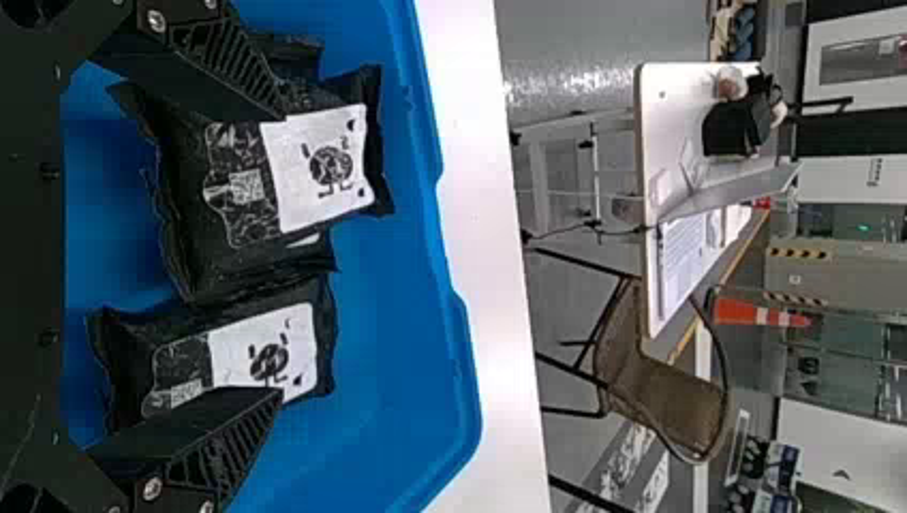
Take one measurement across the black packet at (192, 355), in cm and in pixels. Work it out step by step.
Physical span ~ 12.5 cm
Endpoints: (107, 370), (337, 331)
Apparent span = sqrt((337 - 107)**2 + (370 - 331)**2) = 233 px
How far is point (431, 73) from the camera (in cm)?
37.7
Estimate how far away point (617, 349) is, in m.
1.672
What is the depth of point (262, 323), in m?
0.253
